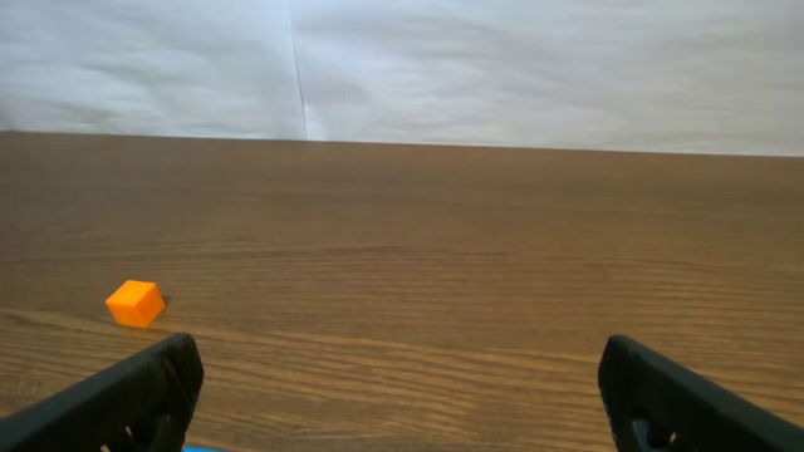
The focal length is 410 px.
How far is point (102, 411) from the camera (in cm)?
7.0
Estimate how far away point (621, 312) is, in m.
0.344
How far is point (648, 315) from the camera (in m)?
0.339
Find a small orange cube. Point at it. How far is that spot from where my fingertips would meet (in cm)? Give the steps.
Where the fingertips would meet: pixel (401, 356), depth ~ 9.9 cm
Small orange cube: pixel (135, 303), depth ~ 32.2 cm
Ahead = object depth - fingertip depth = 32.2 - 9.9 = 22.3 cm
Right of the fingertips ~ -21.0 cm
Down from the fingertips ~ 2.7 cm
Total distance = sqrt(ahead**2 + right**2 + down**2) = sqrt(22.3**2 + (-21.0)**2 + 2.7**2) = 30.8 cm
